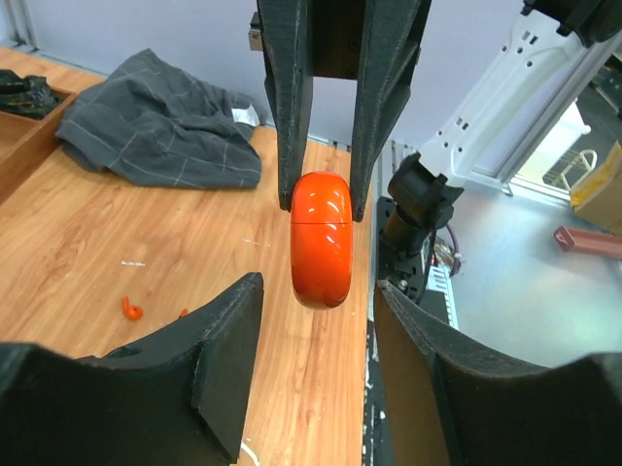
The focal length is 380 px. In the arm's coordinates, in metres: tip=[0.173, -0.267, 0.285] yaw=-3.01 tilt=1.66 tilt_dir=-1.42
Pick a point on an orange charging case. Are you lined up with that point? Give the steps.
Orange charging case: pixel (321, 199)
Going straight down, the gripper lands at: (315, 283)
Offset right in the image ~ -0.007 m
Offset up in the image ~ 0.000 m
Image right, in the arm's axes = (cos(yaw), sin(yaw)) = (cos(-3.01), sin(-3.01)) = (-0.991, -0.131)
Image up, in the arm's axes = (-sin(yaw), cos(yaw)) = (0.131, -0.991)
Move = offset right * image right + offset up * image up = -0.007 * (-0.991, -0.131) + 0.000 * (0.131, -0.991) = (0.007, 0.001) m
New position = tip + move = (0.173, -0.267) + (0.007, 0.001) = (0.180, -0.266) m
Length of the move = sqrt(0.007**2 + 0.001**2) = 0.007 m
Lined up (within 0.02 m)? 0.007 < 0.02, so yes
